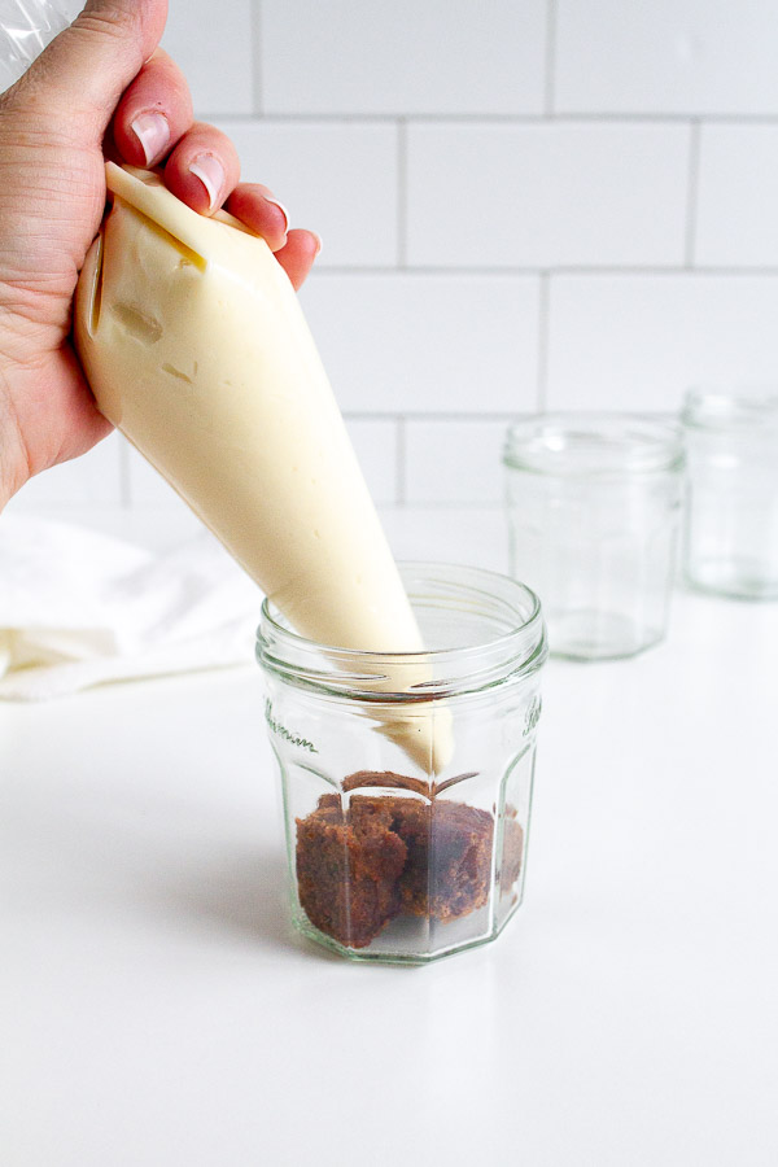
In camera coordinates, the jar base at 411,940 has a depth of 51.2 centimetres.
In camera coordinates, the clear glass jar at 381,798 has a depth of 50.8 centimetres.
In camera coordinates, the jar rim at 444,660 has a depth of 49.4 centimetres.
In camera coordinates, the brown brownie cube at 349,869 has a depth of 50.4 centimetres.
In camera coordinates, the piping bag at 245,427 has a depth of 48.0 centimetres.
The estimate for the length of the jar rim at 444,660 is 8.2 centimetres.
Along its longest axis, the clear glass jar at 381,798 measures 11.4 centimetres.
